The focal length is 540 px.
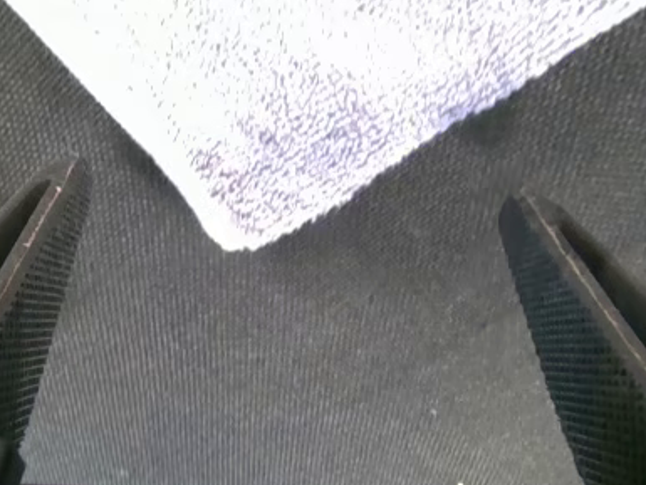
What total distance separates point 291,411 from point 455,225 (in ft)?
0.260

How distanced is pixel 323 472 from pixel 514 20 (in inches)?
5.90

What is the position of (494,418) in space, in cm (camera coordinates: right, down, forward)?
(5.3, 5.6, 17.9)

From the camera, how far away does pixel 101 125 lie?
0.126m

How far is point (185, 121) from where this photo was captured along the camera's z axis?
0.395 feet

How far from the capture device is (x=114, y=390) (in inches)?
6.61

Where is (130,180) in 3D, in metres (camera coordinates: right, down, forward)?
(-0.049, -0.016, 0.134)

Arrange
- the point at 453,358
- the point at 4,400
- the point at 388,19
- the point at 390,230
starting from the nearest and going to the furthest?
the point at 4,400 < the point at 388,19 < the point at 390,230 < the point at 453,358

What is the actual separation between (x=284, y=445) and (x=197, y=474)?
35 mm

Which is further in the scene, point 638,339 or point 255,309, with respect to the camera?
point 255,309

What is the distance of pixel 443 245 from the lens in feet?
0.485

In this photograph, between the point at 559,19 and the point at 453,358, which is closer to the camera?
the point at 559,19

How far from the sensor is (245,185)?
0.129 meters

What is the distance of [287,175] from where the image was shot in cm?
12.8

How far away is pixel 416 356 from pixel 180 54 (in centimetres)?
10.7

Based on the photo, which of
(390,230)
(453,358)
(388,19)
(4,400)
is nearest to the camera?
(4,400)

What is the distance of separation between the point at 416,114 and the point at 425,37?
0.016m

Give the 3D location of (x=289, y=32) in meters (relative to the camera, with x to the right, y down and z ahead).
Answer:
(-0.007, -0.043, 0.111)

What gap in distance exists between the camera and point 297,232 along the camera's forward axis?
0.469ft

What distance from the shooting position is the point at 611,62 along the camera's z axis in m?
0.127

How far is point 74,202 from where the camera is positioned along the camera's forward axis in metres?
0.106

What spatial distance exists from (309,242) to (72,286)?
70mm

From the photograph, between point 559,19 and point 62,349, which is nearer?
point 559,19
